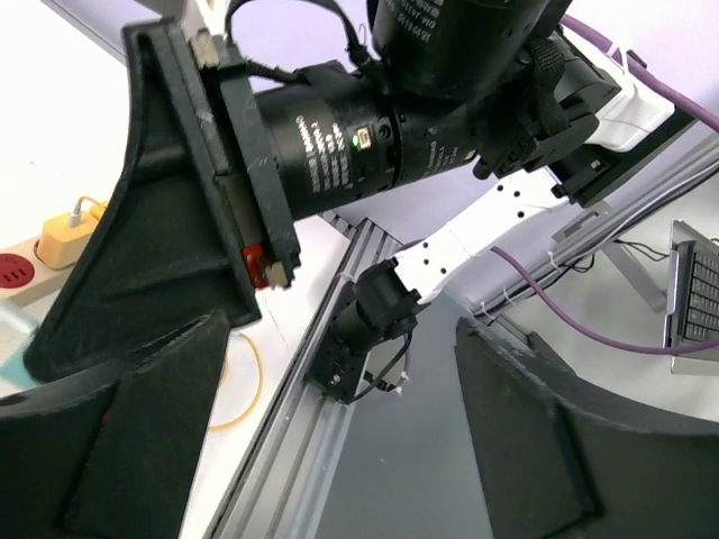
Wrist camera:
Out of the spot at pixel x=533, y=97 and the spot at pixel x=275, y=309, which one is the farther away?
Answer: the spot at pixel x=275, y=309
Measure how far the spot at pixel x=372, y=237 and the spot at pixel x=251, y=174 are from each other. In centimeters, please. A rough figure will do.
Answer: 67 cm
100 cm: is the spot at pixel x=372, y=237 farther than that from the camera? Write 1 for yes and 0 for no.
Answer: 0
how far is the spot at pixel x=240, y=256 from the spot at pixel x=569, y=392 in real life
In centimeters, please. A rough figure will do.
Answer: 11 cm
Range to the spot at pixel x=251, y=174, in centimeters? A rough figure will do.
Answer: 15 cm
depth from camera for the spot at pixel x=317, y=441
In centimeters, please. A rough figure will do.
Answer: 50 cm
